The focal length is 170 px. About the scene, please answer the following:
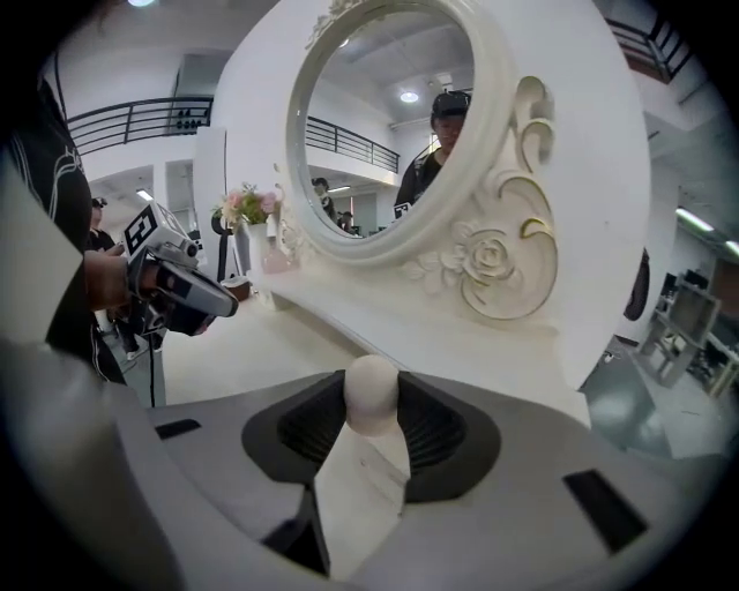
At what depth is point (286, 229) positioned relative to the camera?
0.459 m

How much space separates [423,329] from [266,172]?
67.4 centimetres

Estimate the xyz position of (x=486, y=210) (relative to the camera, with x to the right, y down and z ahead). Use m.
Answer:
(0.135, -0.094, 0.173)

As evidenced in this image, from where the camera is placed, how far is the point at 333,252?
35.9 centimetres

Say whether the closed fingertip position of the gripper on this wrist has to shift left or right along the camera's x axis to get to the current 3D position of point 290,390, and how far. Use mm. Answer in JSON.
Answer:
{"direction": "left", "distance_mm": 34}

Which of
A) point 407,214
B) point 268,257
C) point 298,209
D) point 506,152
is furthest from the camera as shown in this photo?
point 268,257

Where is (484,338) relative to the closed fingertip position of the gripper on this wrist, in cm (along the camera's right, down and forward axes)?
(15.3, 1.1, 9.3)

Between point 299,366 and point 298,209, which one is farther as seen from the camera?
point 298,209

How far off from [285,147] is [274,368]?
0.536 m

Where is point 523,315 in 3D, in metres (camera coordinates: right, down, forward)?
(0.188, 0.032, 0.175)

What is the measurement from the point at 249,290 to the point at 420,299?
561mm

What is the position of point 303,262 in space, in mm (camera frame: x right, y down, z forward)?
(-200, -80, 481)

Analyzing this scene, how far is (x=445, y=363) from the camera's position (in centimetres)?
16.7

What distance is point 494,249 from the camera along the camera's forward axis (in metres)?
0.172

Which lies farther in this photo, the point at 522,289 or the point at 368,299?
the point at 368,299

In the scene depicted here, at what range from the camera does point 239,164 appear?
693 millimetres

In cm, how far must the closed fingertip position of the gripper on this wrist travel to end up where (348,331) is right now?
11.8

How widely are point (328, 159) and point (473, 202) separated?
4824 millimetres

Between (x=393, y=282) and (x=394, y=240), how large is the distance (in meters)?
0.074

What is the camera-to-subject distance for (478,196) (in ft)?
0.565

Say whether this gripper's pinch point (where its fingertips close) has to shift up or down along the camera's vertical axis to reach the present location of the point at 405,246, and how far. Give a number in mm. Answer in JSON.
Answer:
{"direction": "up", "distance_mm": 117}

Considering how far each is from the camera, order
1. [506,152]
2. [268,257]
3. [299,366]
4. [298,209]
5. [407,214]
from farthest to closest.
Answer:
[268,257], [298,209], [299,366], [407,214], [506,152]

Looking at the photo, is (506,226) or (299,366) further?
(299,366)

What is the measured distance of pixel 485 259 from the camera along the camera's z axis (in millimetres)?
179

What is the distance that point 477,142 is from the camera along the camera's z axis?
0.472ft

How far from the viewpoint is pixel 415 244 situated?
0.241m

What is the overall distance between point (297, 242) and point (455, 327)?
449mm
